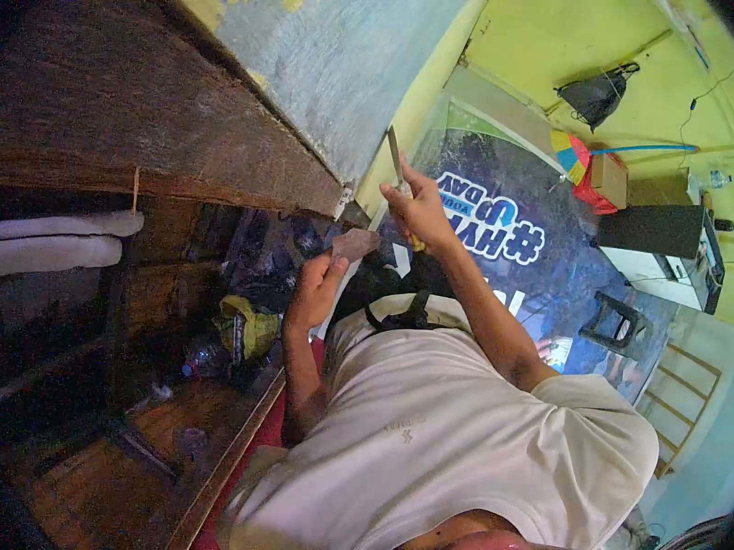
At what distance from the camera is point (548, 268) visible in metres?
1.54

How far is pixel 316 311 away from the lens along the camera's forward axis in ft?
1.22

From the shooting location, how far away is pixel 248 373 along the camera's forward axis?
4.201 ft

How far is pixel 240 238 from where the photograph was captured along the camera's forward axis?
142.1cm

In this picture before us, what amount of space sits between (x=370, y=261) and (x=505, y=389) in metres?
1.26

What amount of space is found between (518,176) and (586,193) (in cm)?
55.0

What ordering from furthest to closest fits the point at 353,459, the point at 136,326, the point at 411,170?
the point at 136,326
the point at 411,170
the point at 353,459

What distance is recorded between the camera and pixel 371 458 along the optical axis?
0.646 ft

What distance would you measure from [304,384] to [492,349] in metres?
0.29

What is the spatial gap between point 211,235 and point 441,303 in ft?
4.29

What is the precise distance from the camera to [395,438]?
0.21m

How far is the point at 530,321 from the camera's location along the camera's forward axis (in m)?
1.67

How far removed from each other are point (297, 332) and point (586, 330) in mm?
2172

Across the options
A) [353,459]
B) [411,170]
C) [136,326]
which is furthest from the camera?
[136,326]

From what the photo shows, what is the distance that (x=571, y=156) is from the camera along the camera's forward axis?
1.38 metres

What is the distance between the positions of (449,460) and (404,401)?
9.1 centimetres

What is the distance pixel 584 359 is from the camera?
165.5 centimetres

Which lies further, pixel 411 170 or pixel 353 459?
pixel 411 170

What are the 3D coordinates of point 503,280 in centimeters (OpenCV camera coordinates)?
(82.2, 3.2, 156.0)

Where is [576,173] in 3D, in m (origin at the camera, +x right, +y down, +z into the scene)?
(1.401, -0.676, 1.403)

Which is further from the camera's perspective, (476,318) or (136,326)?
(136,326)

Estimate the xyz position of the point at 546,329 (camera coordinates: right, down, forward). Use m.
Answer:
(1.241, 0.382, 1.638)
